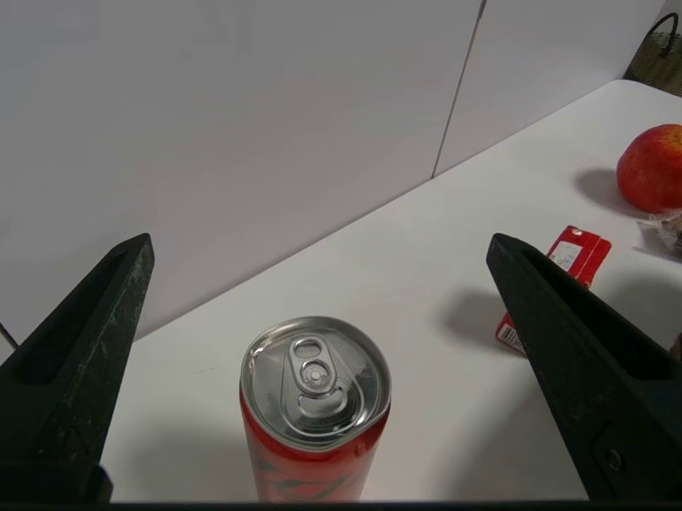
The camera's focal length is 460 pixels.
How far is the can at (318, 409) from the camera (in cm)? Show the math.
Actual size ≈ 5.3 cm
Opposite edges: (241, 409), (388, 409)
Apparent size = 388 − 241 = 147 px
Distance = focal length × actual size / apparent size = 460 × 5.3 / 147 = 16.6 cm
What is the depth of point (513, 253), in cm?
11.0
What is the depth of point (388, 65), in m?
0.35
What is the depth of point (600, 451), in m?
0.08
